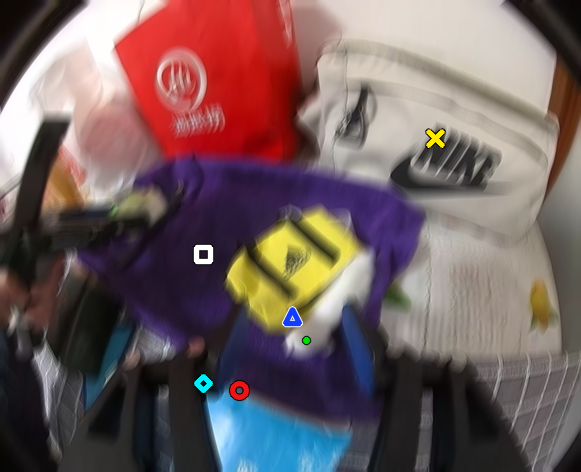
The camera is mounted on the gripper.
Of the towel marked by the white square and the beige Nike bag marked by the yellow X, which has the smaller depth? beige Nike bag
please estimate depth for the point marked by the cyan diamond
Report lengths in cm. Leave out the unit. 6
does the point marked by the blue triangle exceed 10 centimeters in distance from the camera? Yes
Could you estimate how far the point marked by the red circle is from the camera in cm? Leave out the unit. 11
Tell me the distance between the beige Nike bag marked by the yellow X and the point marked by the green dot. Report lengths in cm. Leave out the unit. 20
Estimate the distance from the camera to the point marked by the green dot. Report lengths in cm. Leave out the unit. 14
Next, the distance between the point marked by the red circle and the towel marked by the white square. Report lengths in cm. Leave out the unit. 15
